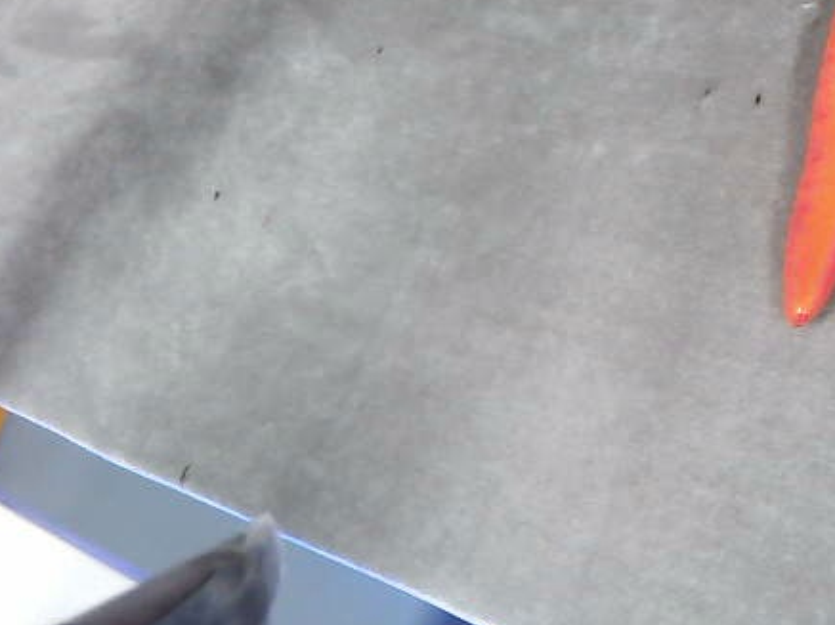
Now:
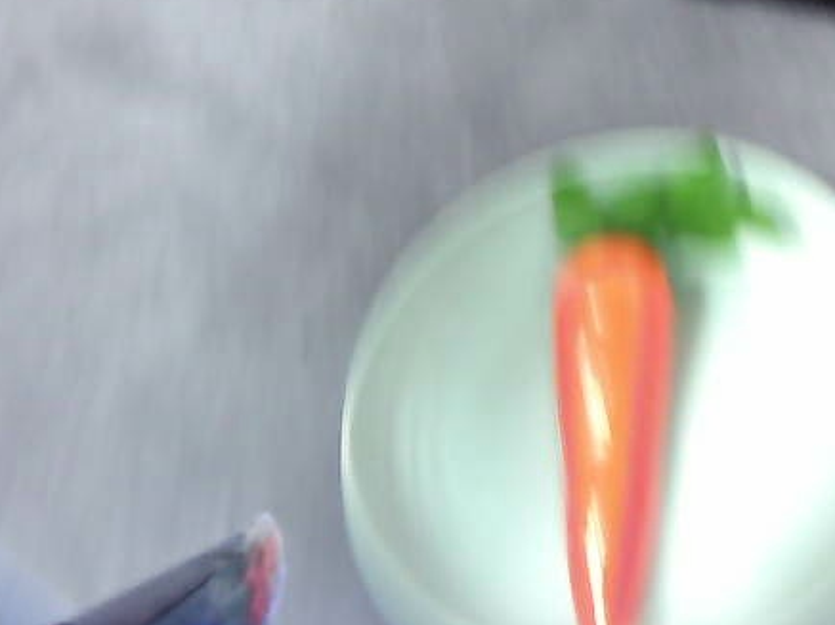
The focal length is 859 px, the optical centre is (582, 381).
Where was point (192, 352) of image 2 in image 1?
[140, 229]
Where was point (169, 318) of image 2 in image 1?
[121, 211]
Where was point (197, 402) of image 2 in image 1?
[149, 261]
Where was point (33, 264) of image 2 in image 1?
[21, 200]
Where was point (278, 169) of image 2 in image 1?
[183, 91]
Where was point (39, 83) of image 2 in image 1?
[6, 75]
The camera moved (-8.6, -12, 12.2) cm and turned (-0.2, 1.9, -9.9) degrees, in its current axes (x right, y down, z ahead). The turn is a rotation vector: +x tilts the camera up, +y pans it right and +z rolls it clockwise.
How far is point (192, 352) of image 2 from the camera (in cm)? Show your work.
Match in image 1: (140, 229)
Lens distortion: small
Corrected for the turn = (140, 229) rotated by (0.2, -1.9, 9.9) degrees = (137, 146)
Parallax in y = 146 - 352 = -206 px
Pixels from centre = 146 - 381 = -235 px
Depth = (focal length * move down - pixels from centre * move ahead) / parallax = (859 * (-12) - (-235) * 12.2) / (-206) = (-10308 - (-2867)) / (-206) = -7441 / (-206) = 36.1 cm
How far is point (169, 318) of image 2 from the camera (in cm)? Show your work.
Match in image 1: (121, 211)
Lens distortion: small
Corrected for the turn = (121, 211) rotated by (0.2, -1.9, 9.9) degrees = (121, 124)
Parallax in y = 124 - 318 = -194 px
Pixels from centre = 124 - 381 = -257 px
Depth = (focal length * move down - pixels from centre * move ahead) / parallax = (859 * (-12) - (-257) * 12.2) / (-194) = (-10308 - (-3135.4)) / (-194) = -7172.6 / (-194) = 37.0 cm
